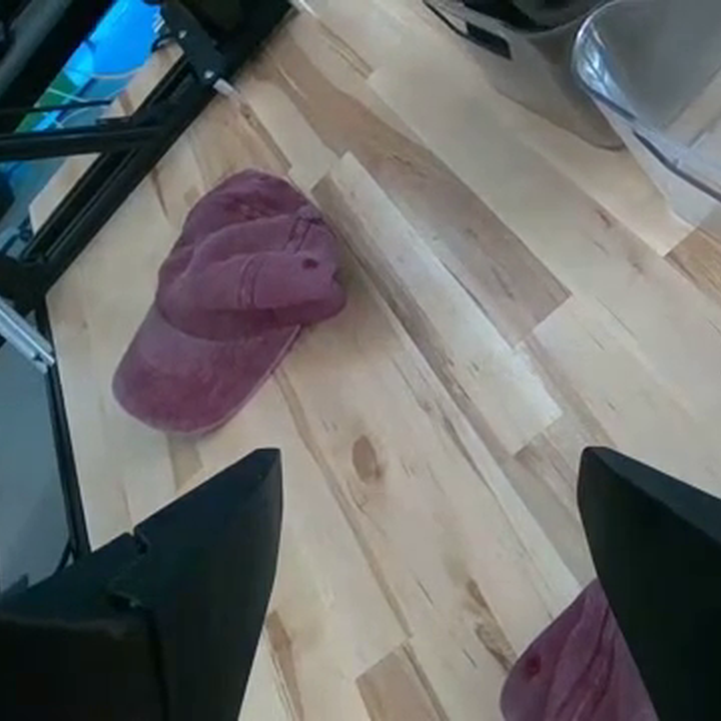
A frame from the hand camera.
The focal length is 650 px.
Edge to edge, how wide is the hat at pixel (251,287)?
1) 11.5 centimetres
2) 4.2 centimetres
3) 6.9 centimetres
4) 19.1 centimetres
1
Estimate the distance that separates the hat at pixel (251,287) and the stitched brim at pixel (189,379).
1) 14.2 centimetres
2) 9.1 centimetres
2
How long would the hat at pixel (251,287) be if I held it up to a ruler?
1) 11.3 centimetres
2) 20.1 centimetres
3) 3.5 centimetres
4) 6.3 centimetres
2
